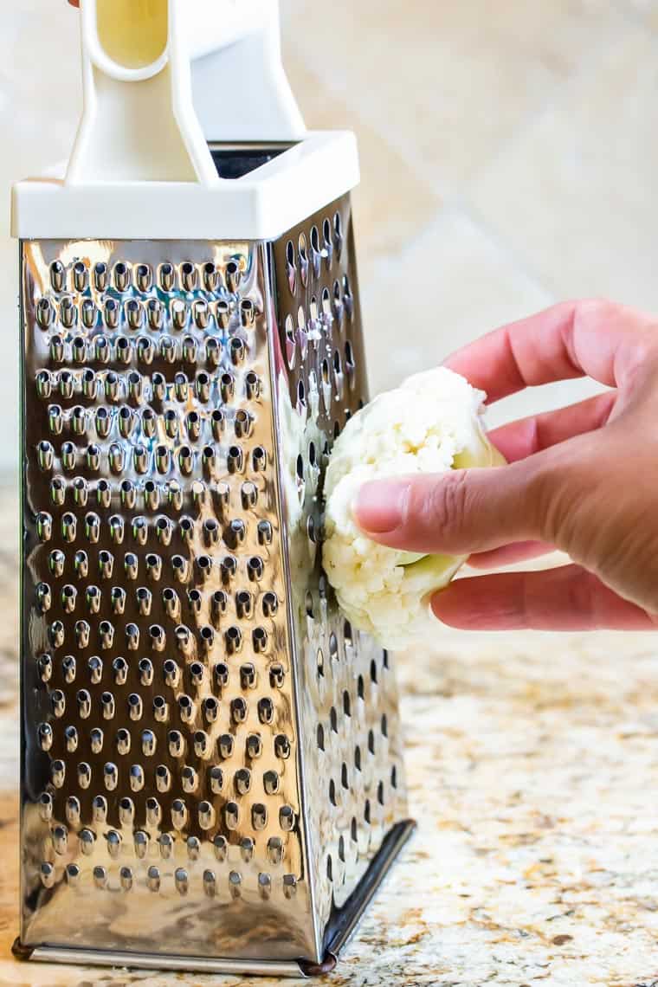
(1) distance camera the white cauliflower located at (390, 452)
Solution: approx. 54.6 cm
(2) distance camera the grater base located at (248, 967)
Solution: approx. 55.9 cm
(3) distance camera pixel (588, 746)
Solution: approx. 69.9 cm
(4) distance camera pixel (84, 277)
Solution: approx. 53.8 cm
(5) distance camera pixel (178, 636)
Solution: approx. 55.0 cm
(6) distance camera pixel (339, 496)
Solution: approx. 54.6 cm
